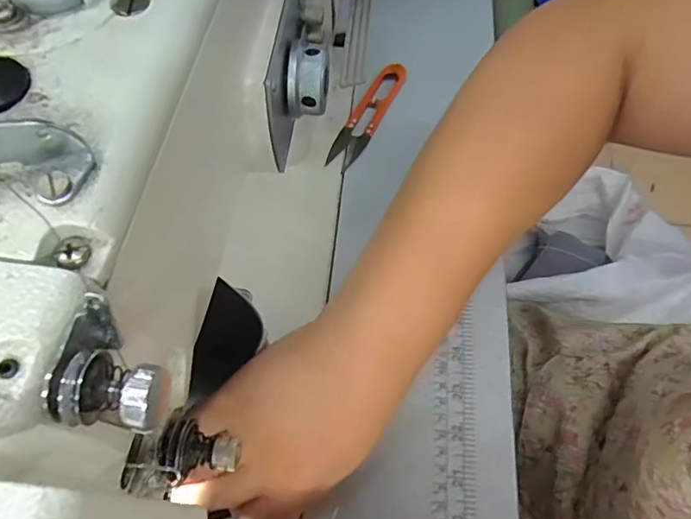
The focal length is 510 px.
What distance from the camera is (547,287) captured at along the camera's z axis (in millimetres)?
834

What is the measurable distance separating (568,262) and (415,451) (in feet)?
2.952

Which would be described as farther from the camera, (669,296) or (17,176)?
(669,296)

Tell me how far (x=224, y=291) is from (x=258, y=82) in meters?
0.102

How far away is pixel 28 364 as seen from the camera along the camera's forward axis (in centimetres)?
10.9

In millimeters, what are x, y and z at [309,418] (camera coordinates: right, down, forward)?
(-17, 76, 246)

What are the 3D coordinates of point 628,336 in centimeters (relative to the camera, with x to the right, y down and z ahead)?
(28.0, 7.6, 50.7)

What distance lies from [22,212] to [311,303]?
254 mm

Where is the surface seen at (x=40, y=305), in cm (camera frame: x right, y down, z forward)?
(-6.8, 1.0, 11.4)

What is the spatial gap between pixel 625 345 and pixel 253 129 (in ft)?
1.405

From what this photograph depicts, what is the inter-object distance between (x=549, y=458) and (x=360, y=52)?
392 millimetres

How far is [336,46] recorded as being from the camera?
476mm

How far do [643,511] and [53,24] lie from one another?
0.378 metres

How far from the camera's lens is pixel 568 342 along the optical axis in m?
0.493

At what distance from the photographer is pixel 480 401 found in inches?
12.92

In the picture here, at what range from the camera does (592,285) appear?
0.848m

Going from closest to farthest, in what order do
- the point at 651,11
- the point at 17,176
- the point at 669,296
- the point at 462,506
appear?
the point at 17,176
the point at 651,11
the point at 462,506
the point at 669,296

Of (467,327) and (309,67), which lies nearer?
(309,67)

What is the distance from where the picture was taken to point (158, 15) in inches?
6.28

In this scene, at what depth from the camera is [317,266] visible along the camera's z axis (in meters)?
0.384

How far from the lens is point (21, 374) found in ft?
0.356

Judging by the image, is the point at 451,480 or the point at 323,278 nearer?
the point at 451,480

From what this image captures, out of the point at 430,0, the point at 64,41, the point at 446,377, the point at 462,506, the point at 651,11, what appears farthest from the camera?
the point at 430,0
